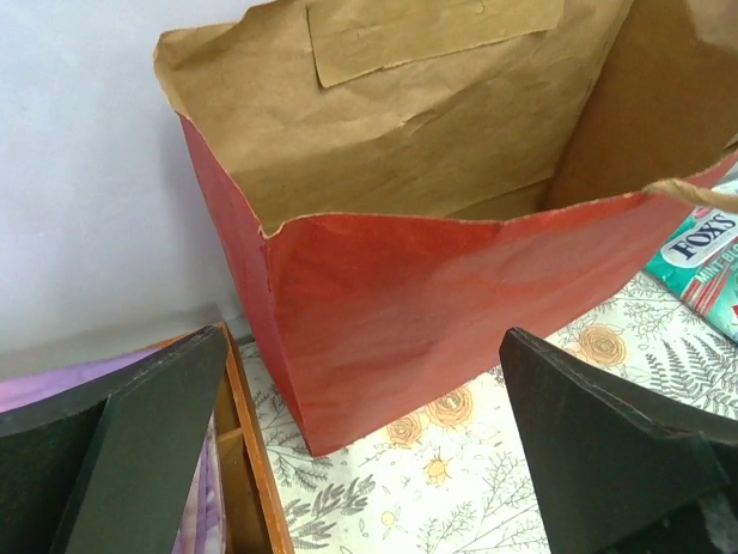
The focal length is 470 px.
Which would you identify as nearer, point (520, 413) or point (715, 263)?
point (520, 413)

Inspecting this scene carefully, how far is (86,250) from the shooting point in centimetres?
29.8

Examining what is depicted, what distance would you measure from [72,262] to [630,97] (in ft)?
1.324

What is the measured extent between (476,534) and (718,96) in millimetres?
320

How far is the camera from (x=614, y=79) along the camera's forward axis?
0.340m

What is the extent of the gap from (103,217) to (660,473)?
305mm

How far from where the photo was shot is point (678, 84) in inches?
11.75

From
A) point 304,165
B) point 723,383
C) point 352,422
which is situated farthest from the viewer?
point 723,383

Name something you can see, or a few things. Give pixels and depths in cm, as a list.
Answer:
- mint packet [712, 267]: 41.8 cm

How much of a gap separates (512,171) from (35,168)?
1.108 ft

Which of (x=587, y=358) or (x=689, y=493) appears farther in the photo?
(x=587, y=358)

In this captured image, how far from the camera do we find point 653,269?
1.420 ft

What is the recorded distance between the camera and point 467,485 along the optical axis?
1.089ft

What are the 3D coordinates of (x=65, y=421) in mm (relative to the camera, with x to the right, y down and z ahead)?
(-49, 23, 74)

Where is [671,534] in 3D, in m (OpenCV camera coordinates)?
(0.046, 0.039, 0.069)

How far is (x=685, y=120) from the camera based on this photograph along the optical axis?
0.301 meters

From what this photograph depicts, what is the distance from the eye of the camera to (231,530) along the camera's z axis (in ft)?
1.009

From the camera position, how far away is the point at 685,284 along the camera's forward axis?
16.39 inches
